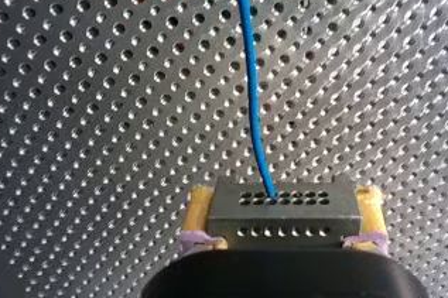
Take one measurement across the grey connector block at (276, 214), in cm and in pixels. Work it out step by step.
Physical size ~ 4.0 cm
Edges: (208, 215), (359, 213)
Apparent size = sqrt((359 - 208)**2 + (215 - 213)**2) = 151 px
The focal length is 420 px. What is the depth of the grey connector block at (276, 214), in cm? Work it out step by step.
Depth = focal length * physical size / apparent size = 420 * 4.0 / 151 = 11.1 cm
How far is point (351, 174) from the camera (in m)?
0.399
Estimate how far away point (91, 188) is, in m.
0.387
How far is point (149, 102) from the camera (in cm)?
35.0
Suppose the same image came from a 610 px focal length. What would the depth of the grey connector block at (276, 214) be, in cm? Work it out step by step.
Depth = focal length * physical size / apparent size = 610 * 4.0 / 151 = 16.2 cm
